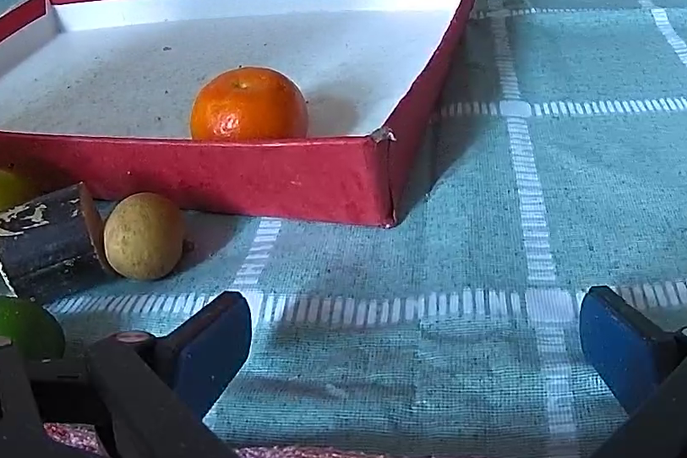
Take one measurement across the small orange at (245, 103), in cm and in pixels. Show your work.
Real size ≈ 4.2 cm
Endpoints: (193, 103), (305, 103)
Apparent size = 305 − 193 = 112 px
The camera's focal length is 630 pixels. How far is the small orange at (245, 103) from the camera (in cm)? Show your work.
Distance = focal length × real size / apparent size = 630 × 4.2 / 112 = 23.6 cm
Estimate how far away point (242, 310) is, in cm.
12.1
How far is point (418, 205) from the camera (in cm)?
21.2
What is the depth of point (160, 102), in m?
0.296
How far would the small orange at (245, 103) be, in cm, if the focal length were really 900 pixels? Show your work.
Distance = focal length × real size / apparent size = 900 × 4.2 / 112 = 33.8 cm
